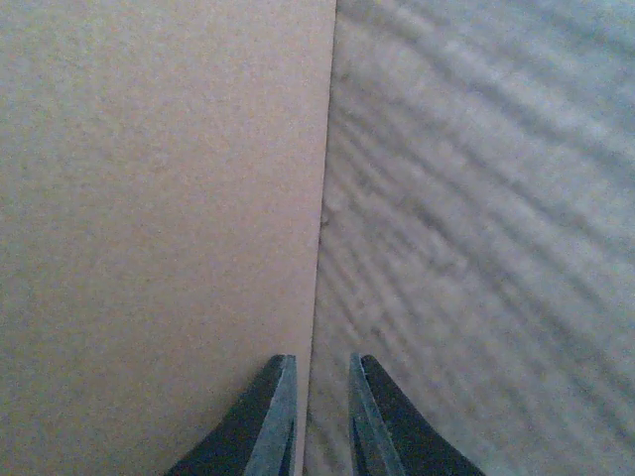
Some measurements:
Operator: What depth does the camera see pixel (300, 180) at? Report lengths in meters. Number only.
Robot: 0.105
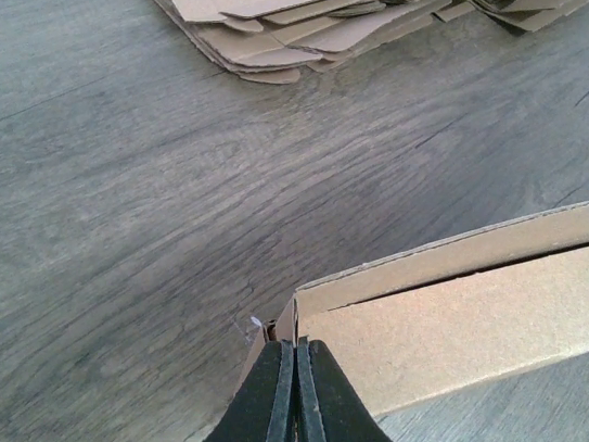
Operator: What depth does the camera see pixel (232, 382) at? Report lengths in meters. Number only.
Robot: 0.229
